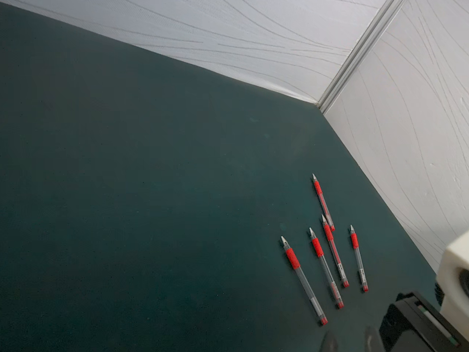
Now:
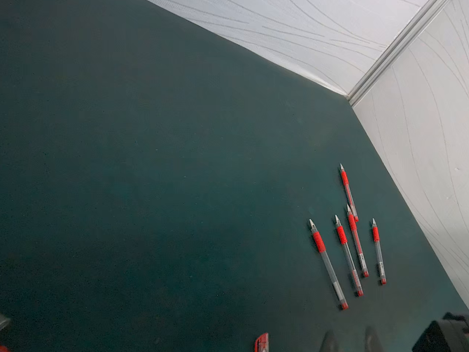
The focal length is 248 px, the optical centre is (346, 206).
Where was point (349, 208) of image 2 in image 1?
[324, 218]
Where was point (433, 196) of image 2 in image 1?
[412, 194]
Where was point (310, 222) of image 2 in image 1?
[282, 239]
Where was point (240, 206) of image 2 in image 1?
[202, 233]
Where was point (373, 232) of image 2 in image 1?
[352, 239]
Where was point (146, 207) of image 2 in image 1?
[93, 251]
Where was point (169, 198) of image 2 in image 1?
[120, 237]
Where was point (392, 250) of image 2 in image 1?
[373, 254]
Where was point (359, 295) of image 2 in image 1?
[340, 307]
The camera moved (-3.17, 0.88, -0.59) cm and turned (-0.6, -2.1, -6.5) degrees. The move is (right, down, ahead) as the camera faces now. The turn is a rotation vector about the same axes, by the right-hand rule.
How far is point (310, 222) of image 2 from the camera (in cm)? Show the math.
In image 1: (282, 239)
Lens distortion: small
Without the rotation = (282, 239) rotated by (0.6, 2.1, 6.5) degrees = (289, 229)
Shift in x = 289 - 310 = -21 px
Pixels from centre = 289 - 346 = -57 px
Depth = (focal length * move right - pixels from centre * move ahead) / shift = (248 * (-3.17) - (-57) * (-0.59)) / (-21) = (-786.16 - 33.63) / (-21) = -819.79 / (-21) = 39.0 cm
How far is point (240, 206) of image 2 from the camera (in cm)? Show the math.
In image 1: (202, 233)
Lens distortion: small
Without the rotation = (202, 233) rotated by (0.6, 2.1, 6.5) degrees = (212, 214)
Shift in x = 212 - 240 = -28 px
Pixels from centre = 212 - 346 = -134 px
Depth = (focal length * move right - pixels from centre * move ahead) / shift = (248 * (-3.17) - (-134) * (-0.59)) / (-28) = (-786.16 - 79.06) / (-28) = -865.22 / (-28) = 30.9 cm
